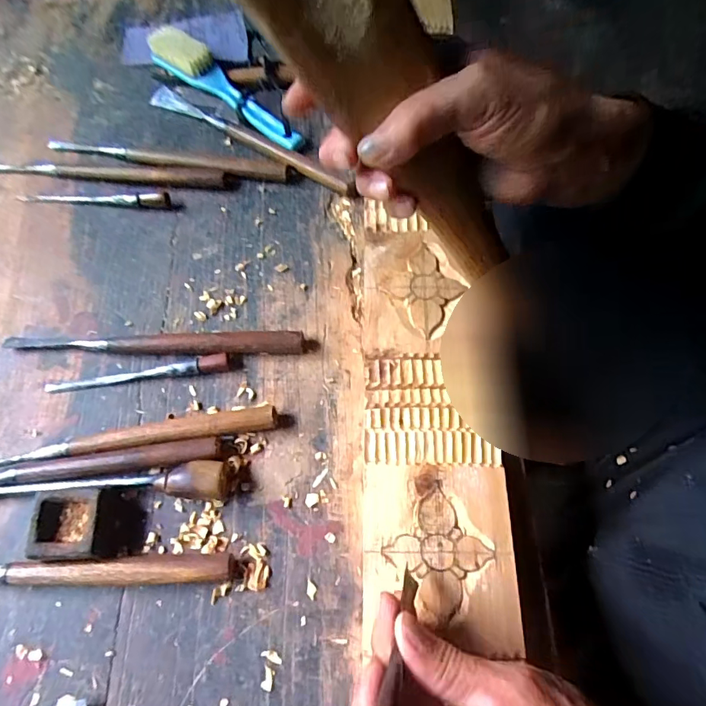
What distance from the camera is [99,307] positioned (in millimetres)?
421

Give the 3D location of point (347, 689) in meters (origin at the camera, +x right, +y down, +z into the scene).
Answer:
(-0.004, 0.218, 0.303)

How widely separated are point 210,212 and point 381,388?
0.257 m

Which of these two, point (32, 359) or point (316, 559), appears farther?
point (32, 359)

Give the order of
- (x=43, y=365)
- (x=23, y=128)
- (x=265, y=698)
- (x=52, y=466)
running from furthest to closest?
1. (x=23, y=128)
2. (x=43, y=365)
3. (x=52, y=466)
4. (x=265, y=698)

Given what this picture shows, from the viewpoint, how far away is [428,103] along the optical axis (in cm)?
22.4

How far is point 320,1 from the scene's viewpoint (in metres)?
0.209

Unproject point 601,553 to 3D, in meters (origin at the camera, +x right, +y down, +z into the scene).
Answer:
(0.193, 0.156, 0.367)

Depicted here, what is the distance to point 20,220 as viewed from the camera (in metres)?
0.461

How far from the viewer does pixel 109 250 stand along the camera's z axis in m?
0.447

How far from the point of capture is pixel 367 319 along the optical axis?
381 mm

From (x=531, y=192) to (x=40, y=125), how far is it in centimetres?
53.4

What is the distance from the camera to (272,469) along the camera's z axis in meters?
0.361

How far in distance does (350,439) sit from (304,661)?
0.151 meters

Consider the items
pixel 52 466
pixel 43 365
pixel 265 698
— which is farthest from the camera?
pixel 43 365

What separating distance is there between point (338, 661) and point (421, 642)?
113mm

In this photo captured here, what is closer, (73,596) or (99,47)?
(73,596)

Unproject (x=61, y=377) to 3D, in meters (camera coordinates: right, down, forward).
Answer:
(-0.246, 0.021, 0.394)

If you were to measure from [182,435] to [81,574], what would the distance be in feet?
0.364

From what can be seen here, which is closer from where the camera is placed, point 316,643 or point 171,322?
point 316,643

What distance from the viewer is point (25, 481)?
34.9cm

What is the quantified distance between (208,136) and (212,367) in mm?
278

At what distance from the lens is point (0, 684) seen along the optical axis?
307 millimetres
